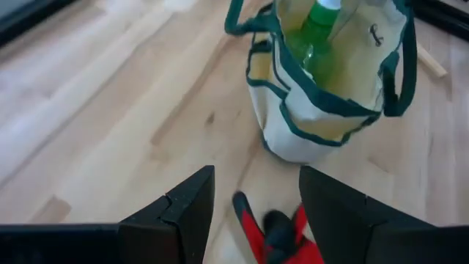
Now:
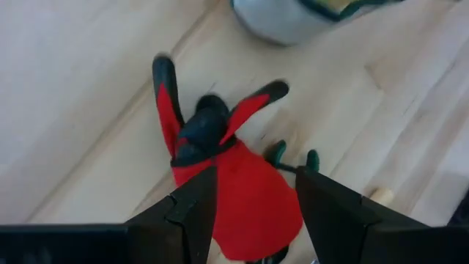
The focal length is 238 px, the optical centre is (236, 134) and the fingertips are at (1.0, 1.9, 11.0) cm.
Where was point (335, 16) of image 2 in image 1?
[338, 144]
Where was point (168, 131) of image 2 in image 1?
[255, 243]
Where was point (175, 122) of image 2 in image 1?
[261, 233]
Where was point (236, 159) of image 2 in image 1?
[310, 253]
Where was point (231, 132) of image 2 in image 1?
[300, 234]
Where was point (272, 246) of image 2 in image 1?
out of view
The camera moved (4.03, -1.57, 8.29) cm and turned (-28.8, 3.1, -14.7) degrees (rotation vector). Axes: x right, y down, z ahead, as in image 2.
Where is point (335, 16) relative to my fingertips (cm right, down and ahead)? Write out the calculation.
Match in image 1: (338, 144)
Lens distortion: small, but the parallax is too slight for a reliable depth
Estimated depth ~ 12.2 cm
Right of the camera = (x - centre x) * depth / focal length = (335 - 236) * 12.2 / 238 = 5.1 cm
Down from the camera = (y - centre y) * depth / focal length = (16 - 134) * 12.2 / 238 = -6.0 cm
From the fingertips = (right, down, depth) - fingertips = (5.1, -6.0, 12.2) - (1.0, 1.9, 11.0) = (4.1, -7.9, 1.2) cm
Would the fingertips close on that exact spot? no
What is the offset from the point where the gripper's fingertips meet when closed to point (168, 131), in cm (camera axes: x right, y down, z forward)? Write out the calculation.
Match in image 1: (255, 243)
Lens distortion: small
Without the rotation = (255, 243) rotated by (28.8, -3.1, 14.7) degrees = (230, 117)
Shift in x = 230 - 168 = 62 px
Pixels from centre = 230 - 236 = -6 px
Depth = (focal length * move right - pixels from centre * move ahead) / shift = (238 * 4.03 - (-6) * 8.29) / 62 = (959.14 - (-49.74)) / 62 = 1008.88 / 62 = 16.3 cm
Right of the camera = (x - centre x) * depth / focal length = (168 - 236) * 16.3 / 238 = -4.7 cm
Down from the camera = (y - centre y) * depth / focal length = (131 - 134) * 16.3 / 238 = -0.2 cm
From the fingertips = (right, down, depth) - fingertips = (-4.7, -0.2, 16.3) - (1.0, 1.9, 11.0) = (-5.7, -2.1, 5.3) cm
Would the fingertips close on that exact spot? no
